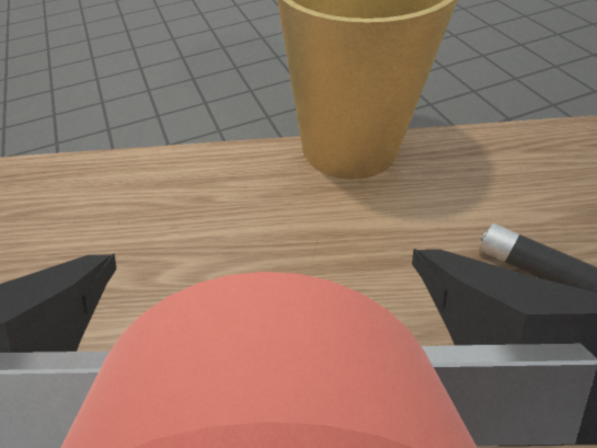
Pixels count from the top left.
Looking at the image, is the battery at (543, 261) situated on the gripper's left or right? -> Confirmed: right.
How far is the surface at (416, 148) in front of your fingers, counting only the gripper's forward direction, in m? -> Estimated 0.125 m.
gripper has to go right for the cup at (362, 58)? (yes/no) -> Yes.
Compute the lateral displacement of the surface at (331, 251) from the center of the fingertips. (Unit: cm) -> I'd say 3.3 cm right.
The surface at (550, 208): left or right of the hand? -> Right!
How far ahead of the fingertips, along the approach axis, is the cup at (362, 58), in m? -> Around 0.060 m to go.
